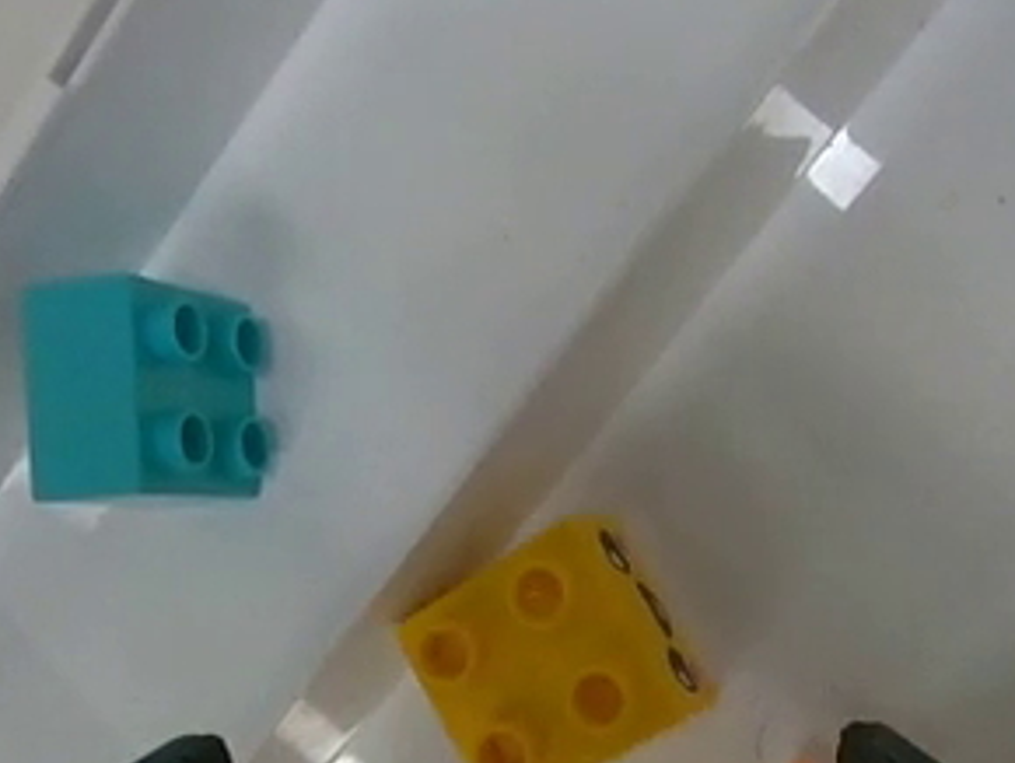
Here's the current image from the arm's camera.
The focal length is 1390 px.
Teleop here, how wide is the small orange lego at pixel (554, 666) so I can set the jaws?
About 3.5 centimeters

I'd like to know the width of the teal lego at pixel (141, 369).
About 3.4 centimeters

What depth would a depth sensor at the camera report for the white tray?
About 18.2 centimeters

